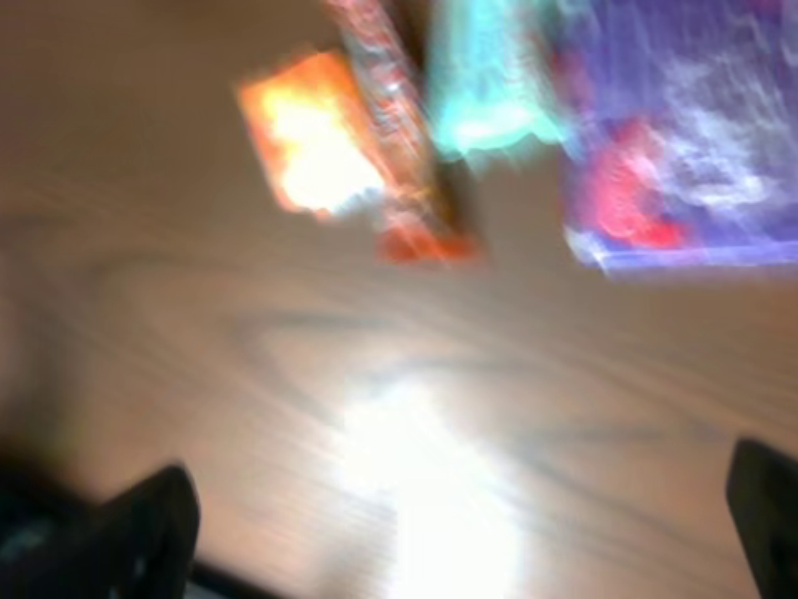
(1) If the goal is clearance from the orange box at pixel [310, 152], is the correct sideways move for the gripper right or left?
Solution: right
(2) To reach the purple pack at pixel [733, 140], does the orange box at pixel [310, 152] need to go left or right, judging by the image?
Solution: right
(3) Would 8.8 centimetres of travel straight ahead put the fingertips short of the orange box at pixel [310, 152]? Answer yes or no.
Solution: yes
